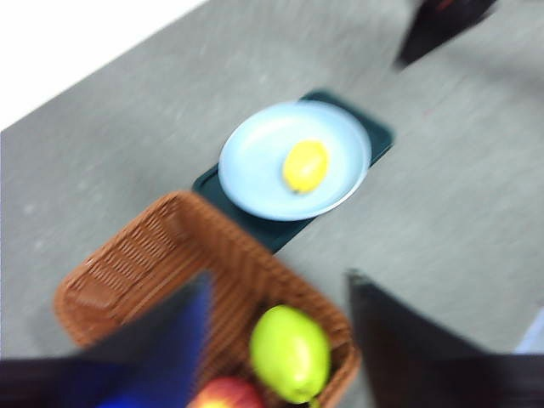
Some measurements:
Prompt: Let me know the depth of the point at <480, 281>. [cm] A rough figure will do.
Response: 42 cm

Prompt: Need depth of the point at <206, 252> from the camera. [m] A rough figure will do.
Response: 0.49 m

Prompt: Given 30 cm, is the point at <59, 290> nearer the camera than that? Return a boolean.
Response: False

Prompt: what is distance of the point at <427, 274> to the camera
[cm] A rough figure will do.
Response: 44 cm

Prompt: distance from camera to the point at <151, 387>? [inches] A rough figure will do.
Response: 3 in

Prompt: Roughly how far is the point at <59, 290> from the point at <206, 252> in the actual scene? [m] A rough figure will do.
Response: 0.16 m

